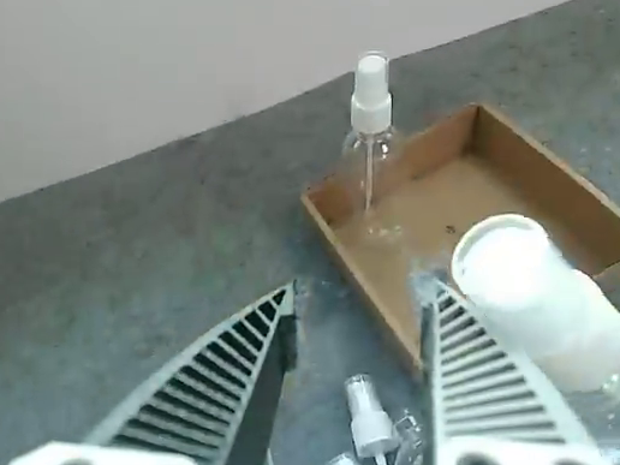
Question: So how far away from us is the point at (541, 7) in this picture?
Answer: 51.4 centimetres.

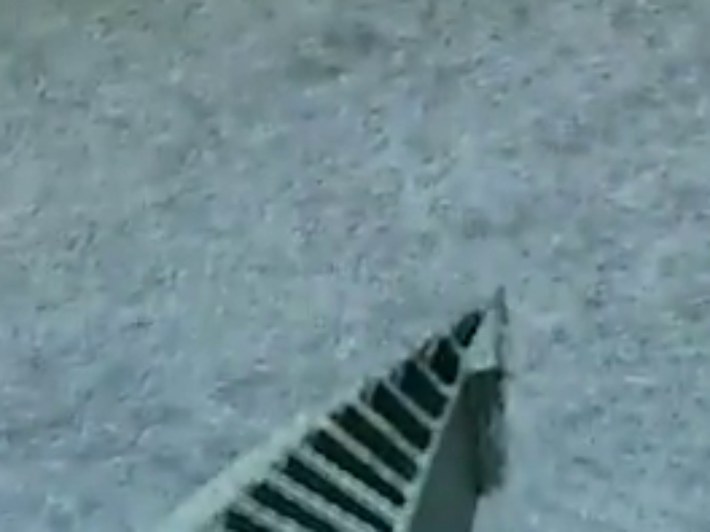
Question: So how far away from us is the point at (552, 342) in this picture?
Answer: 24.4 centimetres.

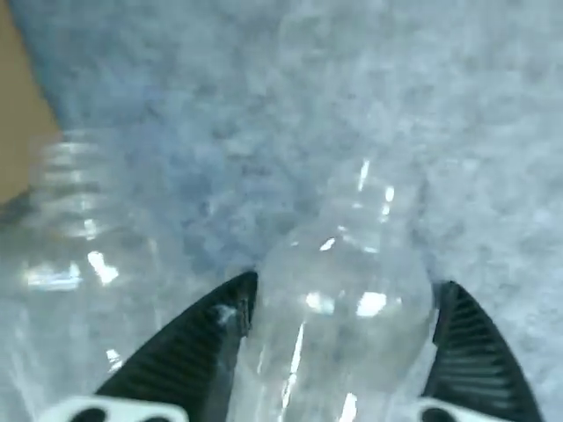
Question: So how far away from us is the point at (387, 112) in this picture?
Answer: 10.0 centimetres.

